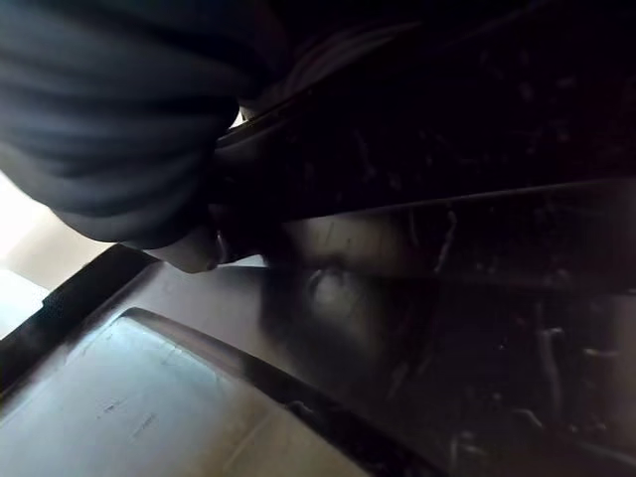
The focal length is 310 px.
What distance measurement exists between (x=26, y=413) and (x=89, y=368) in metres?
0.03

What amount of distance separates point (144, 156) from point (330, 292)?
5.5 cm

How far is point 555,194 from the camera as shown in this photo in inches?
2.40

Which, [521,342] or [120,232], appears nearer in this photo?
[521,342]

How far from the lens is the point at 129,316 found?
0.13 m

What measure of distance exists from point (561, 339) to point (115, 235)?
0.312ft

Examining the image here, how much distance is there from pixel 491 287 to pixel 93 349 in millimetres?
141

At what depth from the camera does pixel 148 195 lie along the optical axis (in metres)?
0.07

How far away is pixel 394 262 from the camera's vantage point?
8.0cm

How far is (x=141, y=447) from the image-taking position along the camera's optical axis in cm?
7.8

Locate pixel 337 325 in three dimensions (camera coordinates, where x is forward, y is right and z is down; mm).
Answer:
(79, 9, 18)

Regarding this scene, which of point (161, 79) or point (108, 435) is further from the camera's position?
point (108, 435)

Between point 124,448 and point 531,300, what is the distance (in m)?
0.10

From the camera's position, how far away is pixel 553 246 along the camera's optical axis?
62 millimetres

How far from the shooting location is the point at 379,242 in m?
0.08

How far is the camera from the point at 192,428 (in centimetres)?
7.6

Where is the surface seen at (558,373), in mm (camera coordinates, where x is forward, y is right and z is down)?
(50, 41, 19)

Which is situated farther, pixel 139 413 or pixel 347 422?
pixel 139 413

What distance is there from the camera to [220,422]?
7.4cm

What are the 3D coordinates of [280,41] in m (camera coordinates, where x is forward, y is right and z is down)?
(0.062, -0.004, -0.042)

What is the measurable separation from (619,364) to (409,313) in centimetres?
3.4
